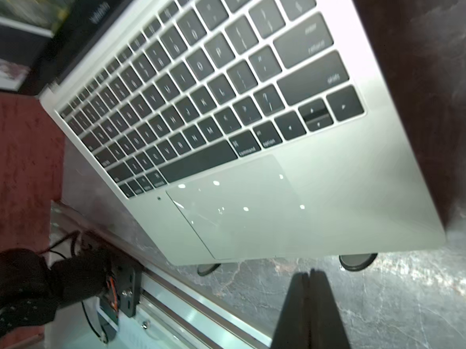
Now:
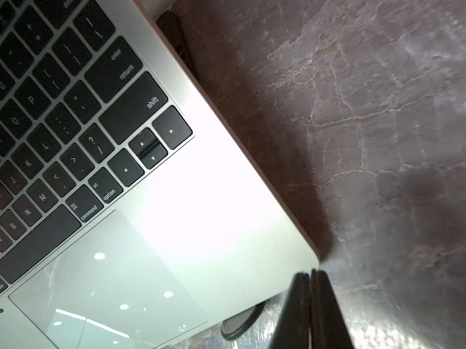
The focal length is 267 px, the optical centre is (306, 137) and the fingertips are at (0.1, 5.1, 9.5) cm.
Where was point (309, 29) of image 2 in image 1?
out of view
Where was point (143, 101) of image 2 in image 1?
[325, 76]
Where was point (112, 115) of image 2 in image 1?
[290, 80]
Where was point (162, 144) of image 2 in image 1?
[330, 115]
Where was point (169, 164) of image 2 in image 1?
[331, 132]
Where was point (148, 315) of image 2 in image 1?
[276, 233]
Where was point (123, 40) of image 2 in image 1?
[320, 16]
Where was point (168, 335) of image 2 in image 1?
[285, 252]
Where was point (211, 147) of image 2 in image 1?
[377, 127]
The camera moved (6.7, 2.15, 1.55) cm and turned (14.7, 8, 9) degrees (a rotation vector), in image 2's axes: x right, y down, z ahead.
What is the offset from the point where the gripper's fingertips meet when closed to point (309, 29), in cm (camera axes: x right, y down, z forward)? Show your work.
Match in image 1: out of view, so can't triangulate
Depth by eye ≈ 18.6 cm
Right of the camera ≈ 0.2 cm
Down from the camera ≈ -7.0 cm
Offset = (right, down, depth) − fingertips = (0.2, -7.0, 18.6) − (0.1, 5.1, 9.5) = (0.1, -12.1, 9.1) cm
Between the fingers? no
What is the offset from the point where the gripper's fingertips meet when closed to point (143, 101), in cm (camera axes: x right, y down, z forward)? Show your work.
Match in image 1: (325, 76)
Lens distortion: small
With the camera's turn undone = (325, 76) rotated by (-14.7, -8, -9) degrees = (283, 146)
Disparity in x = 283 − 143 = 140 px
Pixels from centre = 283 − 306 = -23 px
Depth = (focal length × move right − pixels from centre × move ahead) / disparity = (267 × 6.7 − (-23) × 1.55) / 140 = (1788.9 − (-35.65)) / 140 = 1824.55 / 140 = 13.0 cm
Right of the camera ≈ -7.9 cm
Down from the camera ≈ -1.6 cm
Offset = (right, down, depth) − fingertips = (-7.9, -1.6, 13.0) − (0.1, 5.1, 9.5) = (-8.0, -6.7, 3.5) cm
Between the fingers? no
